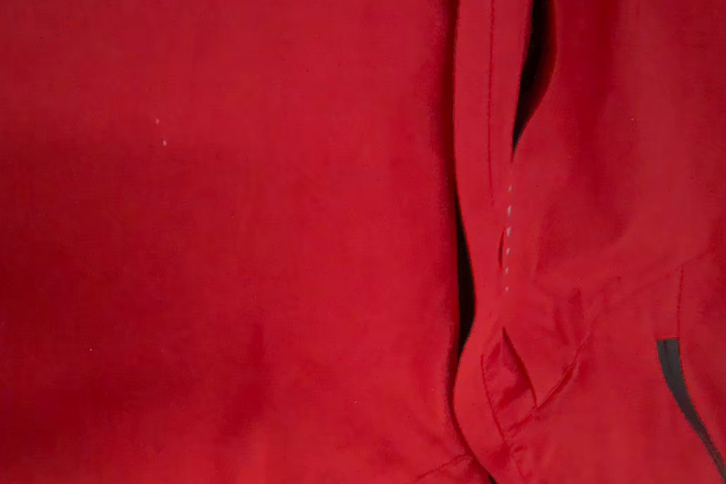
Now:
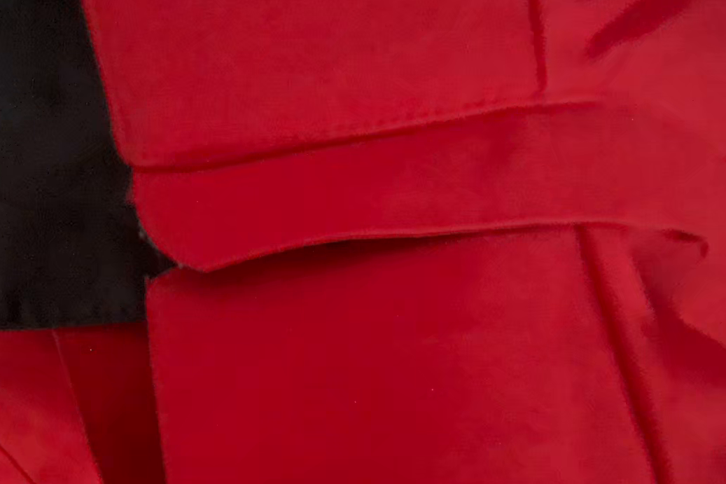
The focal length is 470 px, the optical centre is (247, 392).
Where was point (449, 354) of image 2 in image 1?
out of view
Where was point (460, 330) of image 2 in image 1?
out of view
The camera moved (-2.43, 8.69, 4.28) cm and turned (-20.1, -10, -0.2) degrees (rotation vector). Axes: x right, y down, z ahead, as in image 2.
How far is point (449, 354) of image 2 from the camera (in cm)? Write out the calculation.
In image 1: out of view, so can't triangulate
Depth ≈ 7.7 cm
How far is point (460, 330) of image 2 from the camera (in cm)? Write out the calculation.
In image 1: out of view, so can't triangulate
Depth ≈ 7.7 cm
